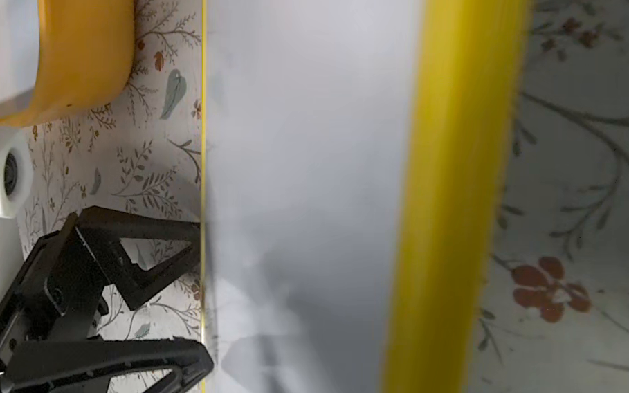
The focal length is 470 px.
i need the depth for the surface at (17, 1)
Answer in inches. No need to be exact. 14 in.
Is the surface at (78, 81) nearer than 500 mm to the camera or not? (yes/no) Yes.
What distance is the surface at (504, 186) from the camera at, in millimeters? 168 mm.
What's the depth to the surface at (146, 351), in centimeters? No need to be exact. 17 cm.
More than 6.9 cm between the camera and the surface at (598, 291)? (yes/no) Yes.
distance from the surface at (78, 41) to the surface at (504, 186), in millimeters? 224 mm.
